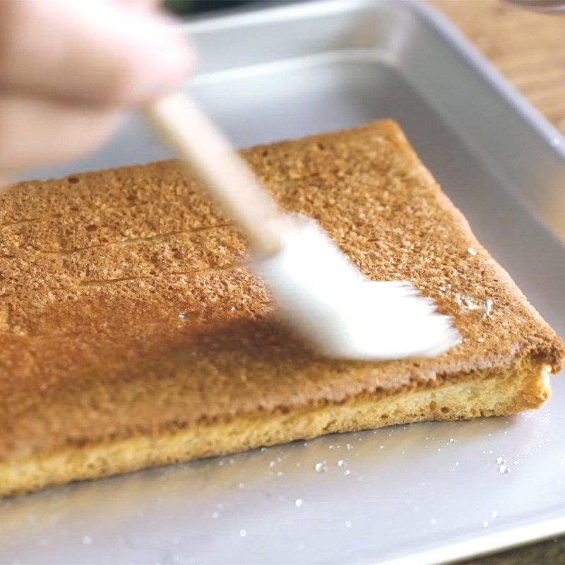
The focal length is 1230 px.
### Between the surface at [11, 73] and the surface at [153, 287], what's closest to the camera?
The surface at [11, 73].

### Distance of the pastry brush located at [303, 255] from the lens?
41.9 centimeters.

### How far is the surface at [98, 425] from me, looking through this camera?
39.8 centimeters.

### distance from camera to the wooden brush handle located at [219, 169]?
38.8 centimeters.

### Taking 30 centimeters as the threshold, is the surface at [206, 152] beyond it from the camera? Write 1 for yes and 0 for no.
1

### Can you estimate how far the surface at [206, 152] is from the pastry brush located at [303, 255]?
5.5 centimeters.

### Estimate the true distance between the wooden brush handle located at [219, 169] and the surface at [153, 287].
6.9 centimeters.

